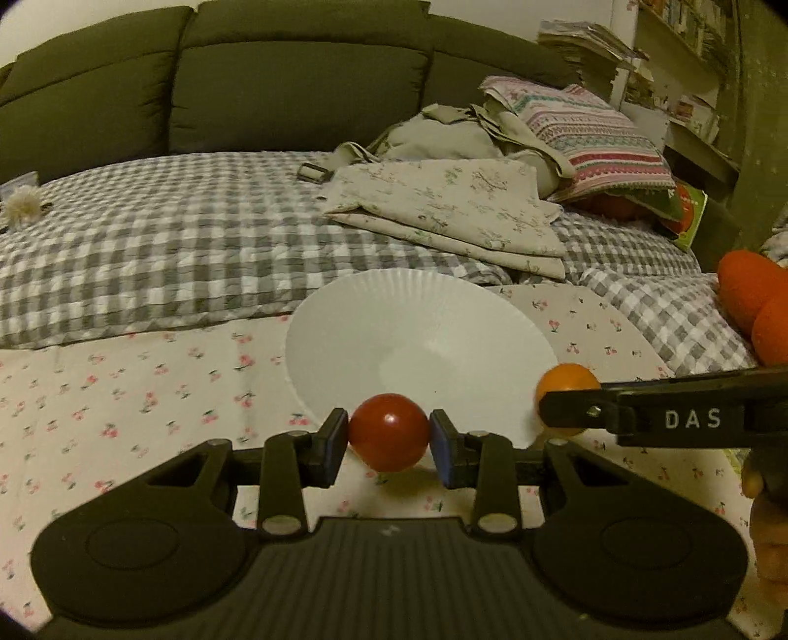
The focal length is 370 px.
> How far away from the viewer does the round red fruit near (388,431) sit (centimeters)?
Approximately 14.4 centimeters.
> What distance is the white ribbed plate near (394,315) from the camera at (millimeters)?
332 millimeters, roughly.
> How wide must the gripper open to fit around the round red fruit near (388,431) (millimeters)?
Roughly 33 millimeters.
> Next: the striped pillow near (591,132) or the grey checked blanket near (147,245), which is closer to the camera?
It's the grey checked blanket.
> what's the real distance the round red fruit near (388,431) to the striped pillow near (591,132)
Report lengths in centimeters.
It comes to 65.4 centimeters.
